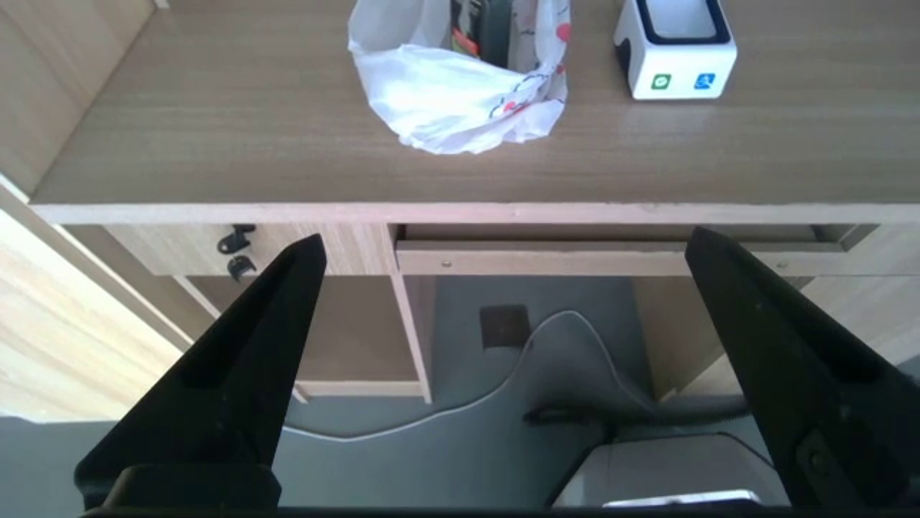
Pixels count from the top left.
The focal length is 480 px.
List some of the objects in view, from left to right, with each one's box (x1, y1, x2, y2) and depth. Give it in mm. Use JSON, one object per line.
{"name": "white cable", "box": [283, 309, 657, 443], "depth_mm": 1035}
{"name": "white plastic bag", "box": [349, 0, 571, 154], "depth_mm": 412}

